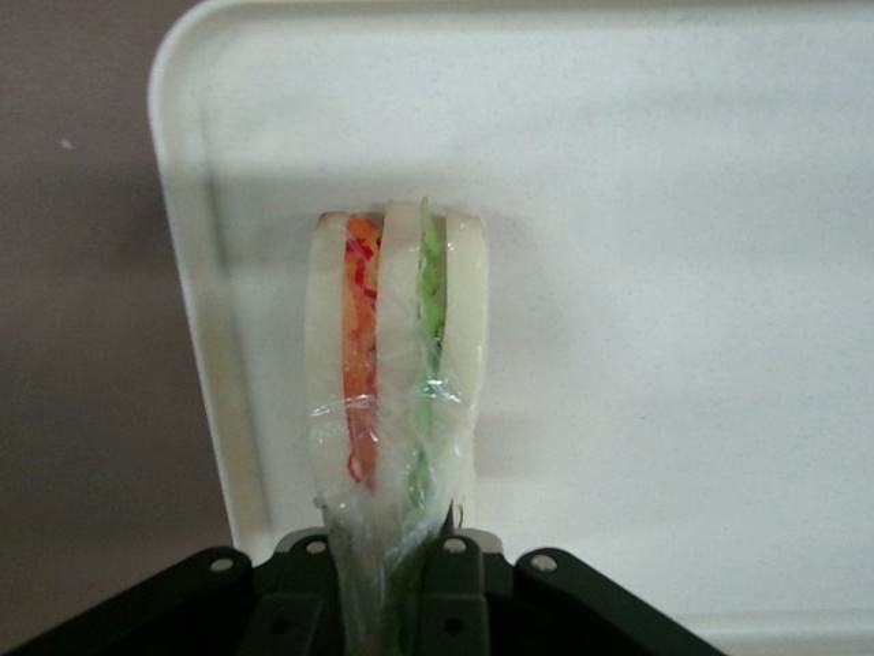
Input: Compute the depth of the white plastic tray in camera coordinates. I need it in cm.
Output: The white plastic tray sits about 17.8 centimeters away.
